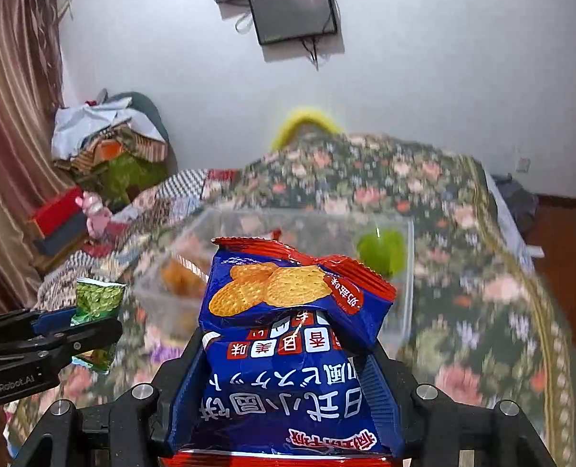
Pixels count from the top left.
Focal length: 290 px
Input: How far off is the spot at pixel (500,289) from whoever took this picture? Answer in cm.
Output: 26.3 cm
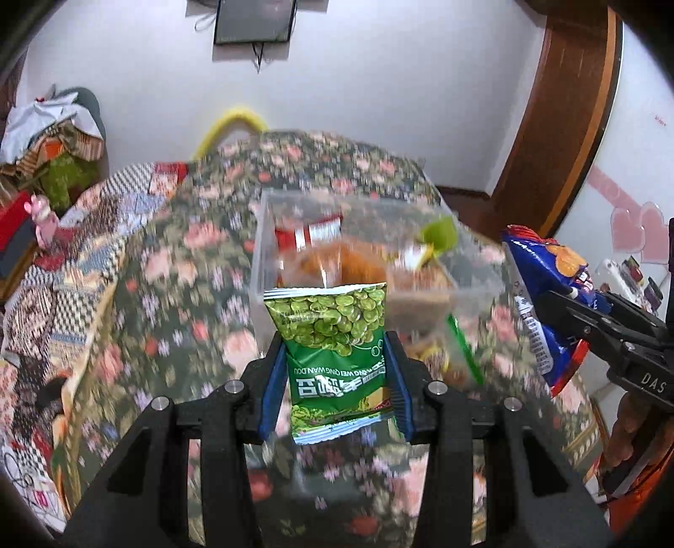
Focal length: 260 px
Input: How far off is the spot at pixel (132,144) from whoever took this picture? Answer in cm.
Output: 104.5 cm
